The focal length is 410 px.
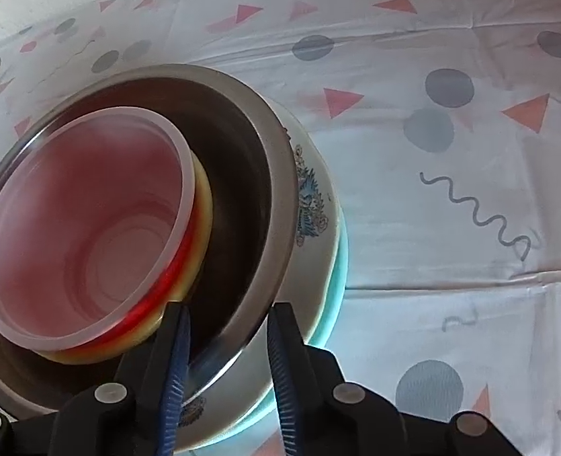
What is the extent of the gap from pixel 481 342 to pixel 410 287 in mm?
44

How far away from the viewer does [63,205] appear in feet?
0.626

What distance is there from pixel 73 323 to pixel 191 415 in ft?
0.264

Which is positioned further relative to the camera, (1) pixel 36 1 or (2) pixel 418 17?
(1) pixel 36 1

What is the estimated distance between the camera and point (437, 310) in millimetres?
181

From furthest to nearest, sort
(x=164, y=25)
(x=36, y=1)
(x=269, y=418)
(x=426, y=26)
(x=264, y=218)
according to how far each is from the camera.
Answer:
(x=36, y=1), (x=164, y=25), (x=426, y=26), (x=269, y=418), (x=264, y=218)

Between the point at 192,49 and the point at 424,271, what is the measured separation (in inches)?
9.86

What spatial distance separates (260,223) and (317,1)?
23.9 centimetres

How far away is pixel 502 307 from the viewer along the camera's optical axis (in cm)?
17.2

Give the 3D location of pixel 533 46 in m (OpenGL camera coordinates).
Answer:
(0.180, 0.119, -0.227)

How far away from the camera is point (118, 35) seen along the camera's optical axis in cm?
36.1

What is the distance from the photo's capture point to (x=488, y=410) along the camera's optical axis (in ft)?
0.506

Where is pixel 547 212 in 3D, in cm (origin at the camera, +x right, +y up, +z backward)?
(14.0, 0.6, -18.4)

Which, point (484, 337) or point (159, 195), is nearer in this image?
point (484, 337)

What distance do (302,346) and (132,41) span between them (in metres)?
0.353

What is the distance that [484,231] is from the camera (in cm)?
19.0

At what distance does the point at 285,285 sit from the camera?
0.134 metres

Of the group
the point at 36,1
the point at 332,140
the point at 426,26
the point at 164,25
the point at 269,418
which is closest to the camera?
the point at 269,418

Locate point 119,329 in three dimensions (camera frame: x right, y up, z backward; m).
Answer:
(-0.055, -0.036, -0.134)

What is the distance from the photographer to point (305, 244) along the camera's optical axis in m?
0.143

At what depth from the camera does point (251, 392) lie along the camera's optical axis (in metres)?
0.130

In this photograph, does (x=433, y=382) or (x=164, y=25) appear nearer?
(x=433, y=382)

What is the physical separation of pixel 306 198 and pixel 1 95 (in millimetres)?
422
